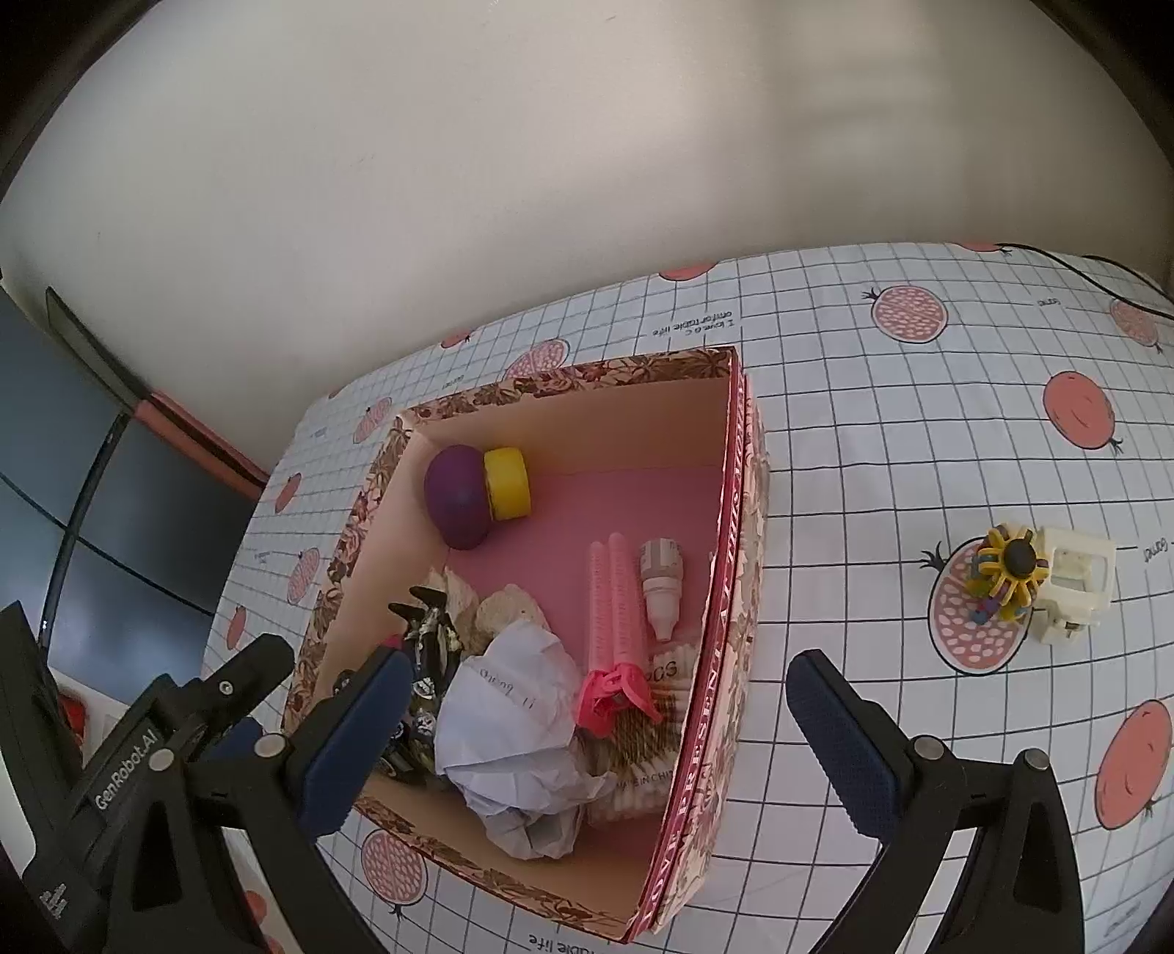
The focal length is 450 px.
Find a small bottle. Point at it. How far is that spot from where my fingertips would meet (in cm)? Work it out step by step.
Where the fingertips would meet: at (592, 624), depth ≈ 12.9 cm
Small bottle: at (662, 568), depth ≈ 21.1 cm
Forward = object depth − fingertip depth = 21.1 − 12.9 = 8.2 cm
Right of the fingertips ≈ 3.4 cm
Down from the fingertips ≈ -0.4 cm
Straight-line distance = √(forward² + right² + down²) = √(8.2² + 3.4² + (-0.4)²) = 8.9 cm
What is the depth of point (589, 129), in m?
0.324
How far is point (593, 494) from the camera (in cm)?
27.4
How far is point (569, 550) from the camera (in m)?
0.261
